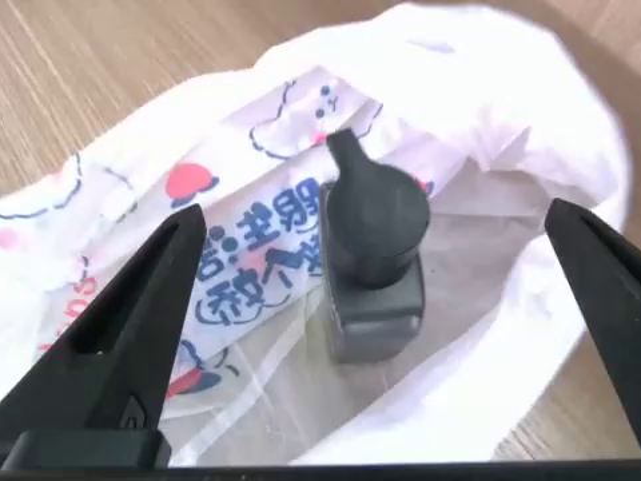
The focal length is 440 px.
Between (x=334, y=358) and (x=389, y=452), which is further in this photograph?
(x=334, y=358)

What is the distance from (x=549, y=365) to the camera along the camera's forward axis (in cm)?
15.6

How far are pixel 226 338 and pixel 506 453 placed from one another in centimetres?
16.2

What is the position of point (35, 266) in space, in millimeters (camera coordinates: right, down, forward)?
(-139, 13, 220)

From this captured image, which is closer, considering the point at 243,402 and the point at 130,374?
the point at 130,374

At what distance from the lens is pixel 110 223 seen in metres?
0.242

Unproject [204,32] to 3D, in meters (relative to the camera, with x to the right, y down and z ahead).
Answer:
(-0.087, -0.159, 0.336)

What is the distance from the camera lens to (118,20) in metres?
0.345

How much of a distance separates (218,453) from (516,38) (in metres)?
0.251

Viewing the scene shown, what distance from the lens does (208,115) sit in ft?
0.849

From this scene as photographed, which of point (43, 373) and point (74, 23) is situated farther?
point (74, 23)

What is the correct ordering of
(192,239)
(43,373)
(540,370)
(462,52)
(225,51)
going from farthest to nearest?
(225,51)
(462,52)
(540,370)
(192,239)
(43,373)

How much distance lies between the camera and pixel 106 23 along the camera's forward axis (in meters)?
0.344

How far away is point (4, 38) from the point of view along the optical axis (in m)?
0.343

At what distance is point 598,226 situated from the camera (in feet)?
0.325

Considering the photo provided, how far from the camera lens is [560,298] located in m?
0.158

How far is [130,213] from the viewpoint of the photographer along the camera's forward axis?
0.246 meters

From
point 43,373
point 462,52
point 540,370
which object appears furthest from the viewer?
point 462,52

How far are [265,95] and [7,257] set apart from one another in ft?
0.508

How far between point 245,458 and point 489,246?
174mm

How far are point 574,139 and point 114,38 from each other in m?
0.329

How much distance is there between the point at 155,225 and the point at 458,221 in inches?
6.88

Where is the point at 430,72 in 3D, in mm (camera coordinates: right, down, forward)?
(58, -87, 224)
